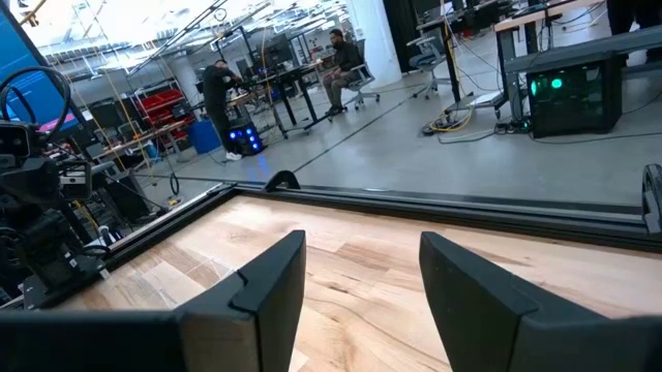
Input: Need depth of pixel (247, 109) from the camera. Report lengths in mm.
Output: Roughly 5902 mm.
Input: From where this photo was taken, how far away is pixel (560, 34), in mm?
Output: Roughly 2925 mm.
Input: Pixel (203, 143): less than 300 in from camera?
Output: Yes.
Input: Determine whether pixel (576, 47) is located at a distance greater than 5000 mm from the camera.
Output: No.
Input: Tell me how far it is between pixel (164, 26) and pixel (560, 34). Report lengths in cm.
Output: Roughly 488.1 cm.
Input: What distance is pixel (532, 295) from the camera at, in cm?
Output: Roughly 6.4 cm.
